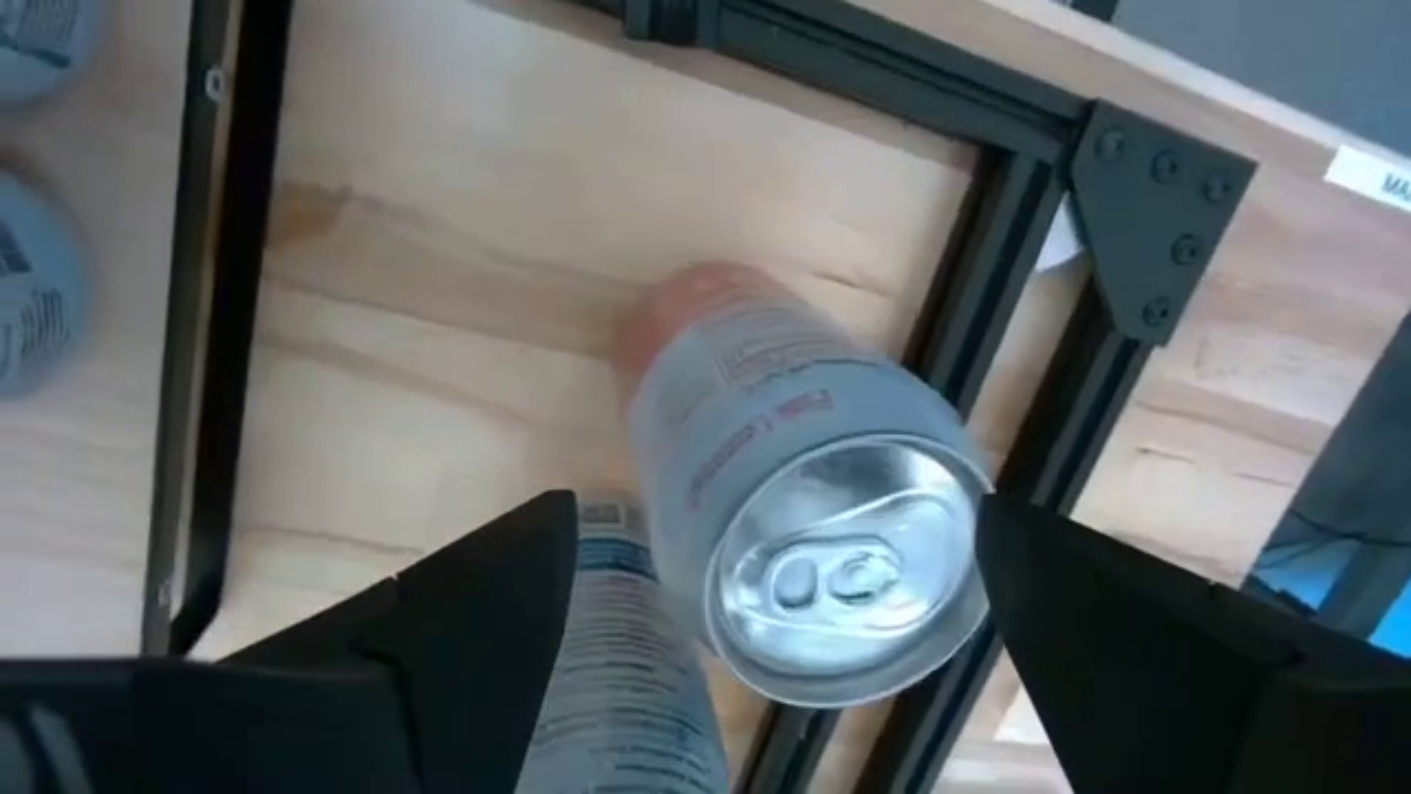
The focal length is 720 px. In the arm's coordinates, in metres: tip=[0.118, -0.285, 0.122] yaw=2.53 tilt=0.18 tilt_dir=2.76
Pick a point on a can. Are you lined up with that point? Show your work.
Can: at (816, 484)
Going straight down, the gripper lands at: (776, 511)
Error right in the image ~ 0.007 m
Error up in the image ~ 0.004 m
Image right, in the arm's axes = (cos(yaw), sin(yaw)) = (cos(2.53), sin(2.53)) = (-0.819, 0.574)
Image up, in the arm's axes = (-sin(yaw), cos(yaw)) = (-0.574, -0.819)
Move = error right * image right + error up * image up = 0.007 * (-0.819, 0.574) + 0.004 * (-0.574, -0.819) = (-0.008, 0.001) m
Goal = tip + move = (0.118, -0.285) + (-0.008, 0.001) = (0.110, -0.284) m
Length of the move = sqrt((-0.008)**2 + 0.001**2) = 0.008 m
Lined up (within 0.02 m)? 0.008 < 0.02, so yes
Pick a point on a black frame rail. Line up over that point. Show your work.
Black frame rail: at (1154, 184)
Going straight down, the gripper lands at: (776, 511)
Error right in the image ~ 0.128 m
Error up in the image ~ 0.047 m
Image right, in the arm's axes = (cos(yaw), sin(yaw)) = (cos(2.53), sin(2.53)) = (-0.819, 0.574)
Image up, in the arm's axes = (-sin(yaw), cos(yaw)) = (-0.574, -0.819)
Move = error right * image right + error up * image up = 0.128 * (-0.819, 0.574) + 0.047 * (-0.574, -0.819) = (-0.132, 0.035) m
Goal = tip + move = (0.118, -0.285) + (-0.132, 0.035) = (-0.014, -0.250) m
Length of the move = sqrt((-0.132)**2 + 0.035**2) = 0.137 m
Lined up to begin with (within 0.02 m)? 0.137 >= 0.02, so no
